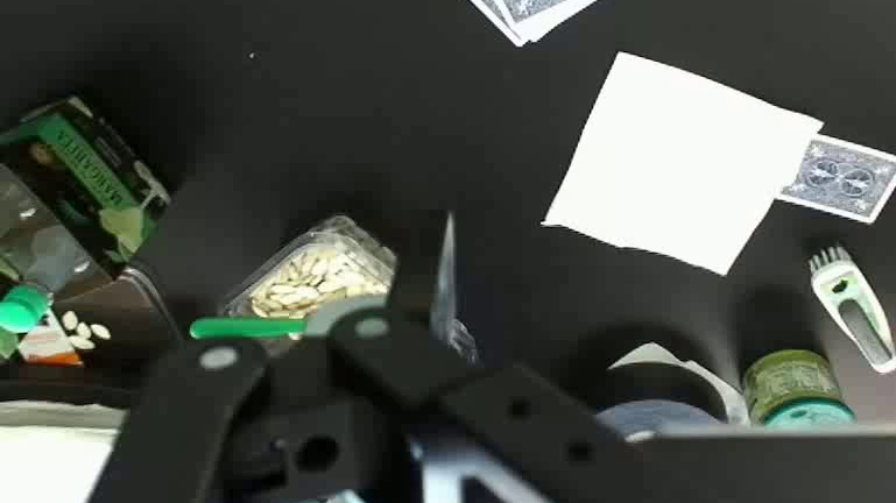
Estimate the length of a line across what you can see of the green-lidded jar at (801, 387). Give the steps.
Actual size: about 7.7 cm
Endpoints: (745, 394), (837, 384)
Size in the image = sqrt((837 - 745)^2 + (394 - 384)^2) = 93 px
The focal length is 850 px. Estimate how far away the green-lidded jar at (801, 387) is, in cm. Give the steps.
Distance = focal length * actual size / size in the image = 850 * 7.7 / 93 = 70.4 cm
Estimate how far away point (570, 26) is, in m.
0.612
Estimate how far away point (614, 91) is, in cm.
63.6
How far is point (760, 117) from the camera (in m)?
0.641
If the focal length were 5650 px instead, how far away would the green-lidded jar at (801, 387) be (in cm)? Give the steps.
Distance = focal length * actual size / size in the image = 5650 * 7.7 / 93 = 467.8 cm
